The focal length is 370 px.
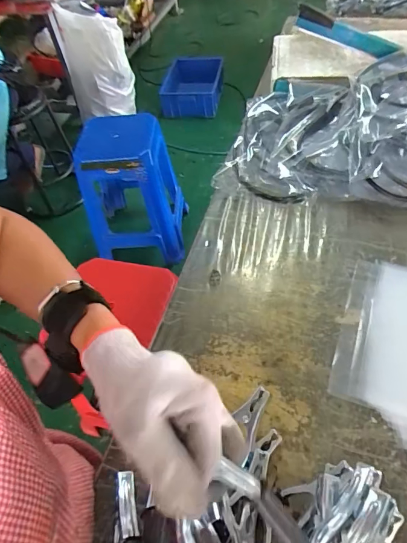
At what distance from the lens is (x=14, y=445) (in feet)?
0.85

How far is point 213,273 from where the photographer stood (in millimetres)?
697

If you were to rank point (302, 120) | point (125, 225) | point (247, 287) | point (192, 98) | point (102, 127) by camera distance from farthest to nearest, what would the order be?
point (192, 98), point (125, 225), point (102, 127), point (302, 120), point (247, 287)

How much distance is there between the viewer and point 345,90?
0.86 meters

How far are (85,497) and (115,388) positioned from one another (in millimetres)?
281

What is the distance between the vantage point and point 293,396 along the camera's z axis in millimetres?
550

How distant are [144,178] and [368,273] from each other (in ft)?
3.06

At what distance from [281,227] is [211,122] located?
5.597ft

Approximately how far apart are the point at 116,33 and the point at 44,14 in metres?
0.38

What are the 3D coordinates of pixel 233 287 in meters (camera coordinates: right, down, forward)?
(0.055, 0.029, 0.674)

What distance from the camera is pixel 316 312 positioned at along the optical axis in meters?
0.63

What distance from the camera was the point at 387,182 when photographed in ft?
2.45

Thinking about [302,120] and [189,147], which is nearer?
[302,120]

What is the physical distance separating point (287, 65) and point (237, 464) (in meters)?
1.07

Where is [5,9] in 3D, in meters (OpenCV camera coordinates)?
(-0.924, -1.219, 1.745)

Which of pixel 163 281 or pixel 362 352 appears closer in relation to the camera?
pixel 362 352

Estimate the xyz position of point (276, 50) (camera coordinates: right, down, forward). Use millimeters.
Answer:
(211, -635, 1078)

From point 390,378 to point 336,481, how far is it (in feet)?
0.65

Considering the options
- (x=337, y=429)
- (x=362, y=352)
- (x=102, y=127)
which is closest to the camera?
(x=337, y=429)

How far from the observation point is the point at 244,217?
2.550 feet

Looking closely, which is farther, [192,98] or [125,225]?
[192,98]

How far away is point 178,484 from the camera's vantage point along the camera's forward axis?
22.7 centimetres

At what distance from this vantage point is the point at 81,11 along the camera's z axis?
62.96 inches
